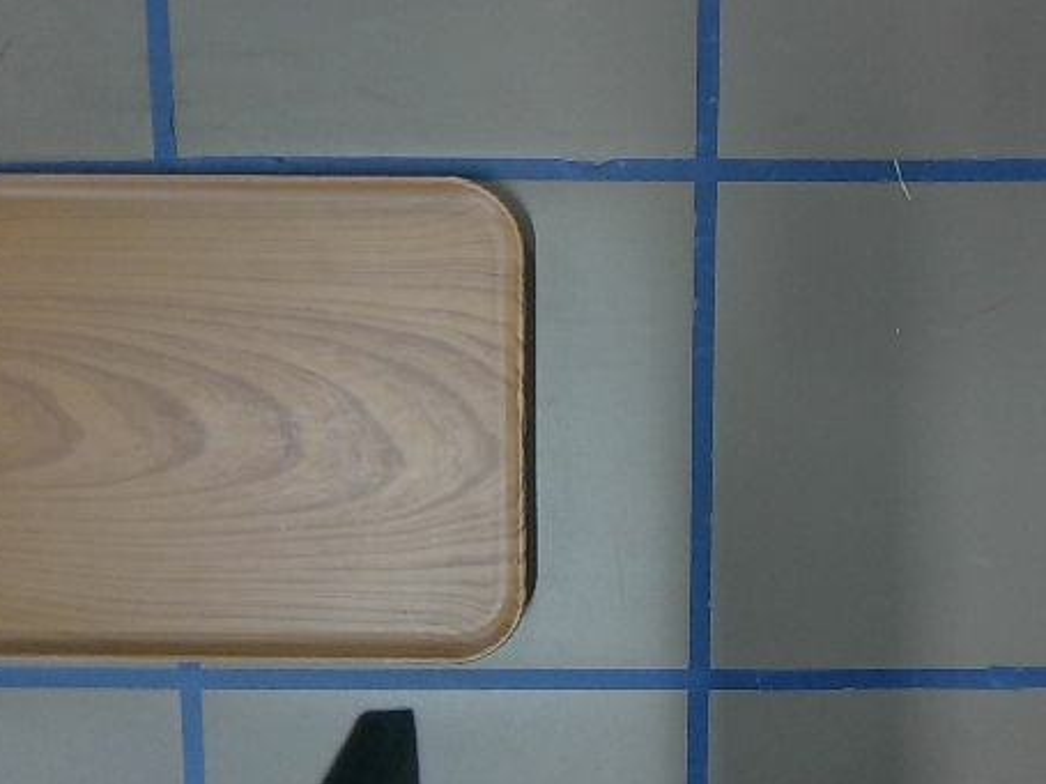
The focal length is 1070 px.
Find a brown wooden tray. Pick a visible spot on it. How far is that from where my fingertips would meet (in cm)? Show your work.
Where the fingertips would meet: pixel (734, 733), depth ~ 16.0 cm
Brown wooden tray: pixel (208, 419), depth ~ 49.2 cm
Forward = object depth - fingertip depth = 49.2 - 16.0 = 33.2 cm
Right of the fingertips ~ -21.7 cm
Down from the fingertips ~ -2.6 cm
Straight-line distance = sqrt(forward**2 + right**2 + down**2) = sqrt(33.2**2 + (-21.7)**2 + (-2.6)**2) = 39.7 cm
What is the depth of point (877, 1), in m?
0.474
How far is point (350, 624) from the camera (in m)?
0.503
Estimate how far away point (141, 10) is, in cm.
47.3
